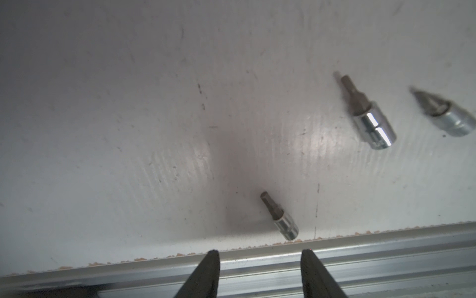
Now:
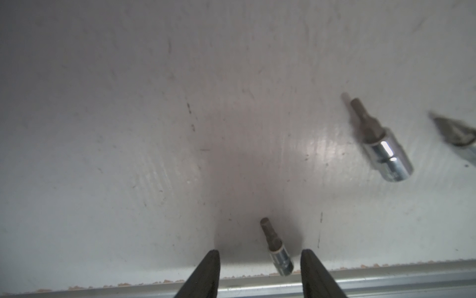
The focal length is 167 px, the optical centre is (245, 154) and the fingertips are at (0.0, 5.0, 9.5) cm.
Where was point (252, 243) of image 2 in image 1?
[257, 214]
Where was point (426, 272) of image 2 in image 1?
[413, 237]
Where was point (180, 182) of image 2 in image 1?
[192, 158]
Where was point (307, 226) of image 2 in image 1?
[306, 197]
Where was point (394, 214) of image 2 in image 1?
[382, 183]
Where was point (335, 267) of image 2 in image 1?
[331, 235]
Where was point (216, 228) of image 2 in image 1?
[224, 201]
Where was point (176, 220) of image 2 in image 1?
[188, 194]
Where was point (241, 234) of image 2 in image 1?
[247, 206]
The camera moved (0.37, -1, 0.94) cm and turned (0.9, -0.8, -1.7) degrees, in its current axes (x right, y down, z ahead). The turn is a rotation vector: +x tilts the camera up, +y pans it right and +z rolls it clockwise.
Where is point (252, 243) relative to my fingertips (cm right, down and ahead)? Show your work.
In image 1: (257, 214)
Lens distortion: small
Without the rotation = (257, 214) rotated by (-0.9, 0.8, 1.7) degrees = (258, 217)
Shift in y = 217 - 243 = -26 px
Pixels from centre = 217 - 154 = 63 px
Depth = (focal length · move down - pixels from centre · move ahead) / shift = (167 · (-1) - 63 · 0.94) / (-26) = (-167 - 59.22) / (-26) = -226.22 / (-26) = 8.7 cm
Right of the camera ≈ 0.4 cm
Down from the camera ≈ 4.3 cm
Offset = (right, down, depth) - fingertips = (0.4, 4.3, 8.7) - (0.0, 5.0, 9.5) = (0.4, -0.7, -0.8) cm
Between the fingers? yes
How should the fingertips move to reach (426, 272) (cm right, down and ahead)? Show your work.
In image 1: (413, 237)
Lens distortion: small
Without the rotation = (413, 237) rotated by (-0.9, 0.8, 1.7) degrees = (417, 247)
Shift in y = 247 - 272 = -25 px
Pixels from centre = 247 - 154 = 93 px
Depth = (focal length · move down - pixels from centre · move ahead) / shift = (167 · (-1) - 93 · 0.94) / (-25) = (-167 - 87.42) / (-25) = -254.42 / (-25) = 10.2 cm
Right of the camera ≈ 11.2 cm
Down from the camera ≈ 6.8 cm
Offset = (right, down, depth) - fingertips = (11.2, 6.8, 10.2) - (0.0, 5.0, 9.5) = (11.2, 1.8, 0.7) cm
Between the fingers? no
